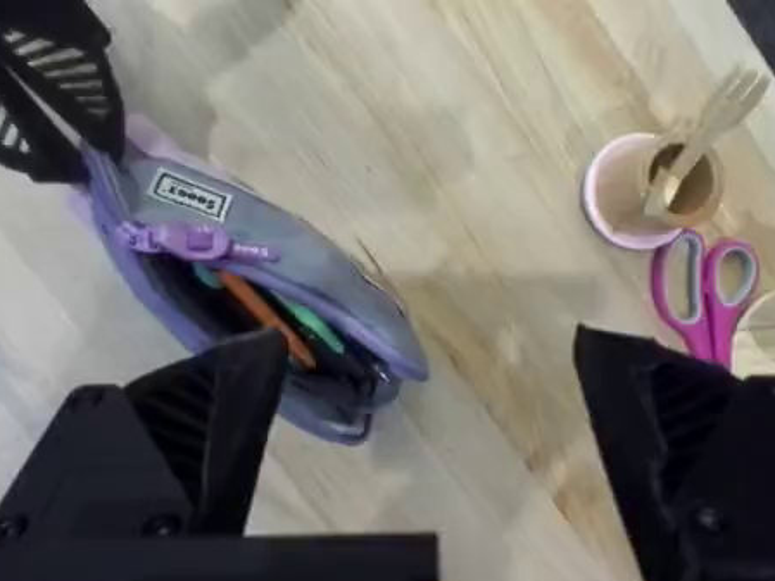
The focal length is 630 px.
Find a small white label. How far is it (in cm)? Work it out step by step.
Position in the image: (175, 190)
Edges: (154, 181), (226, 210)
Size in the image = √((226 - 154)² + (210 - 181)²) = 78 px
Physical size ≈ 3.9 cm
Depth = focal length · physical size / size in the image = 630 · 3.9 / 78 = 31.5 cm
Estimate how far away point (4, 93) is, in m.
0.271
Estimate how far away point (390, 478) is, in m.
0.435
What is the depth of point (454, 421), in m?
0.439
